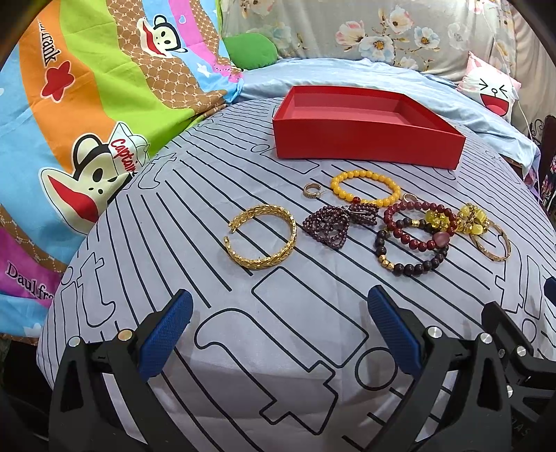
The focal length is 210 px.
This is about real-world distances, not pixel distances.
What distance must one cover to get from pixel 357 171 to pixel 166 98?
45.2 centimetres

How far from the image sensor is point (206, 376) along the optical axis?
9.5cm

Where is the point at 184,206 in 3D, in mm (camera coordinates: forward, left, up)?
(205, 97, 21)

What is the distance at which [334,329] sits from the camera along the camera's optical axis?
110 millimetres

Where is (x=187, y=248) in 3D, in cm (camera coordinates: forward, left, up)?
(16.7, 7.5, -1.8)

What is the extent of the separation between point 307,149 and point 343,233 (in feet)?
0.385

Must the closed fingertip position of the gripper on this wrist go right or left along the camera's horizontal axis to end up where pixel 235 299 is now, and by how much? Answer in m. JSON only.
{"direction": "left", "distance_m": 0.027}

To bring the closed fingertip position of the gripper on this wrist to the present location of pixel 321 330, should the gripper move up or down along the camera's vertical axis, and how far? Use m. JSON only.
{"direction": "down", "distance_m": 0.025}

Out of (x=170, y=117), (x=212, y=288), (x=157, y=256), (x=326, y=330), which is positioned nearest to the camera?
(x=326, y=330)

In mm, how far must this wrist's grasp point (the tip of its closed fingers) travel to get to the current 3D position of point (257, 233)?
52

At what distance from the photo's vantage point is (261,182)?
0.218 metres

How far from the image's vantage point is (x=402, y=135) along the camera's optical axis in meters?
0.191

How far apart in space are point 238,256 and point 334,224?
76 mm

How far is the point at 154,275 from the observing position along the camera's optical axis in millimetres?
149

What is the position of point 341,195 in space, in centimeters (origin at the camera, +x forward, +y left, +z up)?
(18.6, -5.7, 2.8)

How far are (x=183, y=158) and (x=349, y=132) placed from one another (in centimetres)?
23.1

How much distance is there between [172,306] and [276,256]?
0.076 meters

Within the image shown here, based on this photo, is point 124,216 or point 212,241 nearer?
point 212,241

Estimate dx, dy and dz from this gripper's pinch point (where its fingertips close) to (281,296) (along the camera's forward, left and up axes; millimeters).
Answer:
(0, -3, -10)

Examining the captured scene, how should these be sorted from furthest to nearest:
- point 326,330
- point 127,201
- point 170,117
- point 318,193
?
point 170,117
point 127,201
point 318,193
point 326,330

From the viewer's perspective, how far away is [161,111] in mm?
357

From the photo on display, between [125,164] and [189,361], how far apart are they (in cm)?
34.2

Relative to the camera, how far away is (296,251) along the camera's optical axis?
154mm

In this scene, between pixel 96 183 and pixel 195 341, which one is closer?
pixel 195 341

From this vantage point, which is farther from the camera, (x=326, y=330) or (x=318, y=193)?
(x=318, y=193)

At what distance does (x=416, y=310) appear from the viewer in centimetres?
10.8

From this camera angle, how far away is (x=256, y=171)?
9.14 inches
